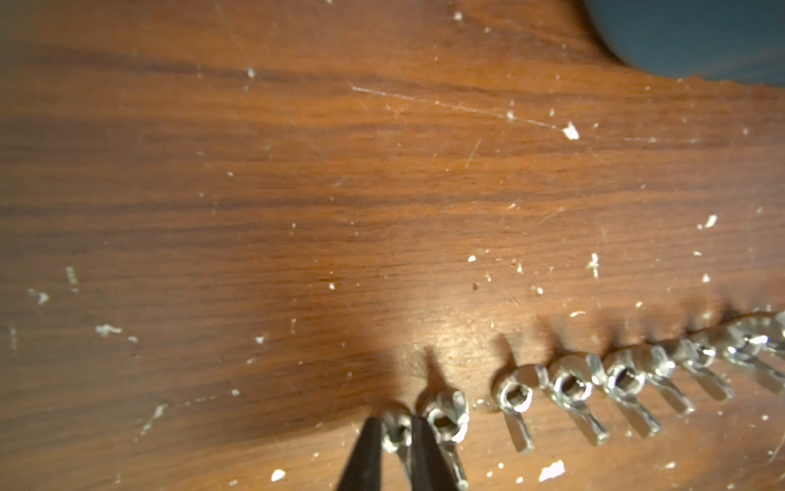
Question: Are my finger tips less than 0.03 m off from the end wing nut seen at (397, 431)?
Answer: Yes.

